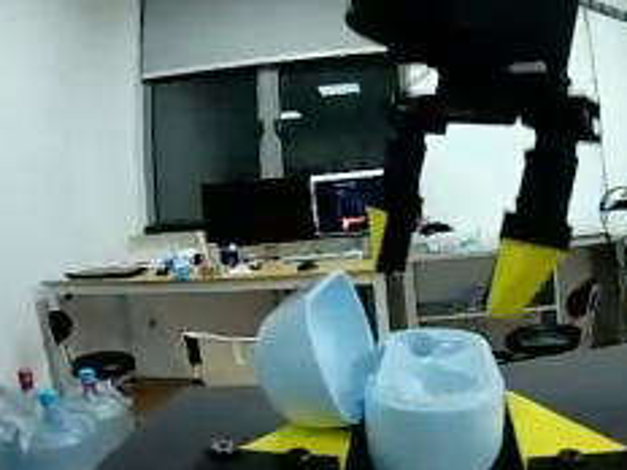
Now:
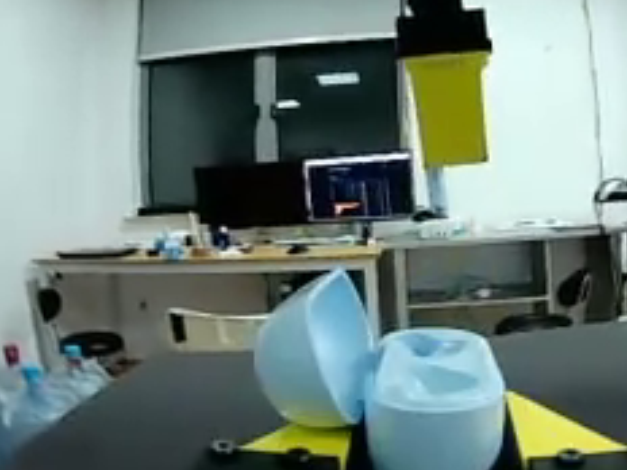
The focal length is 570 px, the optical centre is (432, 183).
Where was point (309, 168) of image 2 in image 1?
[315, 184]
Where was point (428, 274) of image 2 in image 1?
[436, 286]
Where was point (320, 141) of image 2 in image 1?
[324, 154]
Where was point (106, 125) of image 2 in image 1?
[110, 144]
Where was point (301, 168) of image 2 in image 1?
[307, 184]
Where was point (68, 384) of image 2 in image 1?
[84, 409]
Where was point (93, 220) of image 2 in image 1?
[100, 240]
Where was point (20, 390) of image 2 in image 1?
[37, 415]
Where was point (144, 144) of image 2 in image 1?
[149, 162]
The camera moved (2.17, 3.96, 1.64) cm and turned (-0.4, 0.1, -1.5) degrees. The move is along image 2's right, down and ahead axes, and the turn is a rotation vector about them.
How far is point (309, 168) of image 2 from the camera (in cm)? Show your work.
Match in image 1: (315, 184)
Lens distortion: small
With the camera's turn undone = (315, 184) rotated by (0.4, -0.1, 1.5) degrees = (314, 177)
Disparity in y = 177 - 168 = 9 px, too small to triangulate
Depth by eye ~ 275.3 cm
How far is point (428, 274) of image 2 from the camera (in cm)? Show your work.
Match in image 1: (436, 286)
Lens distortion: small
With the camera's turn undone = (436, 286) rotated by (0.4, -0.1, 1.5) degrees = (432, 282)
Disparity in y = 282 - 274 = 8 px, too small to triangulate
Depth by eye ~ 283.3 cm
